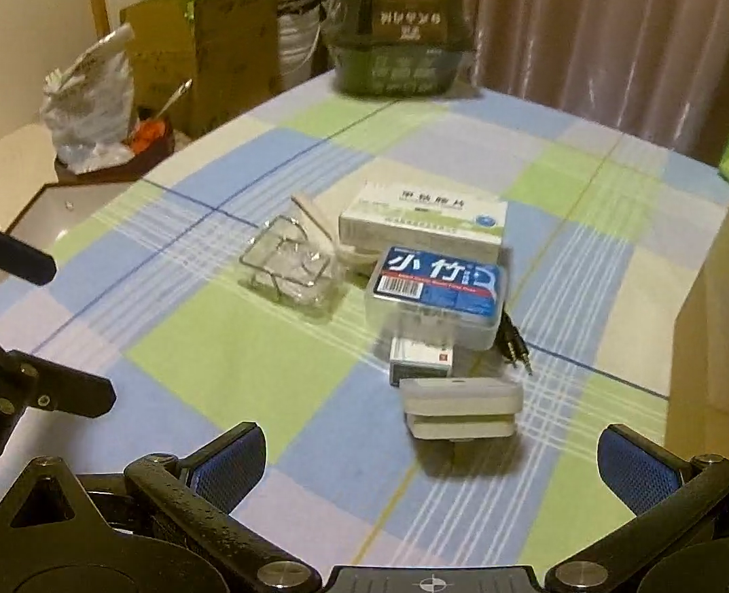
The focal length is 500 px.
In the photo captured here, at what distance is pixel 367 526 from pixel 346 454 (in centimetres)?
4.8

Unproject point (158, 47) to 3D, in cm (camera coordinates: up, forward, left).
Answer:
(61.5, 110.0, 53.3)

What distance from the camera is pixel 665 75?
3.893ft

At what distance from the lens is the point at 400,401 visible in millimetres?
320

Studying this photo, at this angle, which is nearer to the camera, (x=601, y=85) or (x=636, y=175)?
(x=636, y=175)

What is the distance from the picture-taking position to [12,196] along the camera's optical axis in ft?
3.341

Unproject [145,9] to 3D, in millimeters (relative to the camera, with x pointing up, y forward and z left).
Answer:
(714, 1055, 573)

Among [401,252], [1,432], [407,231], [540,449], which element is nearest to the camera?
[1,432]

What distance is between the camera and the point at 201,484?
9.3 cm

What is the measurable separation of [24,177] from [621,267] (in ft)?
4.371

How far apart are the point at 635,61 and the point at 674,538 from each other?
5.099 ft

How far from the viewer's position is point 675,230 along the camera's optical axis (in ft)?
1.513

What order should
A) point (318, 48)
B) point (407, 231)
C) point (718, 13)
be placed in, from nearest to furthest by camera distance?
point (407, 231)
point (718, 13)
point (318, 48)

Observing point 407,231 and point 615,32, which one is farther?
point 615,32

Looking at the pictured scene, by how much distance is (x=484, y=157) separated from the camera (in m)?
0.556

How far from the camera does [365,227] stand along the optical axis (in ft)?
1.236

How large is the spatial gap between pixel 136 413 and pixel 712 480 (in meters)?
0.321

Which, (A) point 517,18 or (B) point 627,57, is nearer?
(B) point 627,57

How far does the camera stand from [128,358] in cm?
34.1

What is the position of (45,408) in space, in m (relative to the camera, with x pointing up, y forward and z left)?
(-0.041, 0.163, 0.122)

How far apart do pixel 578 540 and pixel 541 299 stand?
19.8 cm

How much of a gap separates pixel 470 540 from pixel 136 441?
0.209 meters

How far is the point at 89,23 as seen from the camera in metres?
1.409
